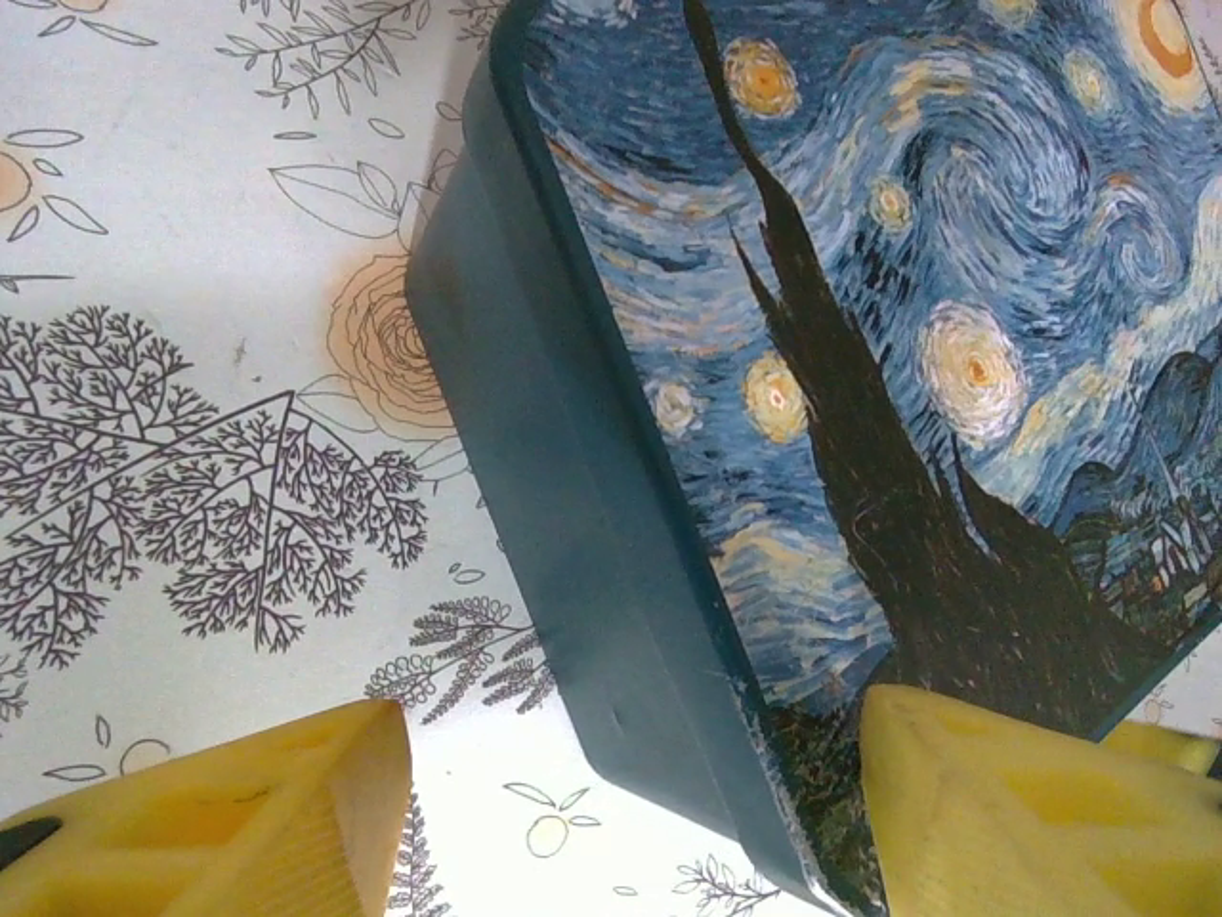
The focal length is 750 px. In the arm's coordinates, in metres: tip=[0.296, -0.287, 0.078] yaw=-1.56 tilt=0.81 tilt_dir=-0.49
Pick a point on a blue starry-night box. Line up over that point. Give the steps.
Blue starry-night box: pixel (816, 304)
Spot straight below the gripper: (488, 700)
Gap right in the image ~ 0.023 m
Gap up in the image ~ 0.057 m
Image right, in the arm's axes = (cos(yaw), sin(yaw)) = (cos(-1.56), sin(-1.56)) = (0.011, -1.000)
Image up, in the arm's axes = (-sin(yaw), cos(yaw)) = (1.000, 0.011)
Move = gap right * image right + gap up * image up = 0.023 * (0.011, -1.000) + 0.057 * (1.000, 0.011) = (0.057, -0.022) m
Goal = tip + move = (0.296, -0.287) + (0.057, -0.022) = (0.353, -0.309) m
Length of the move = sqrt(0.057**2 + (-0.022)**2) = 0.061 m
Lined up before the move (within 0.02 m)? 0.061 >= 0.02, so no
